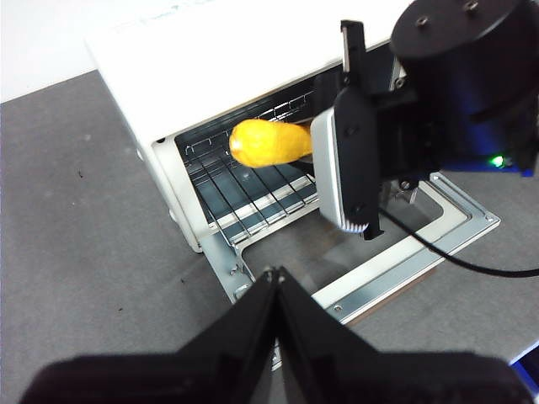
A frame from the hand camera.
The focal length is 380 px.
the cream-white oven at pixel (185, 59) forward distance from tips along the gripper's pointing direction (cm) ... 28
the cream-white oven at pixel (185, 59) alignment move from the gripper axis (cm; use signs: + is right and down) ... (-9, -7)
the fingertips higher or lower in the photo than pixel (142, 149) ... lower
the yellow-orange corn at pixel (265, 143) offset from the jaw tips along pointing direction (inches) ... 8
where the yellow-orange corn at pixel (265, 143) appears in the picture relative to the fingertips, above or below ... above
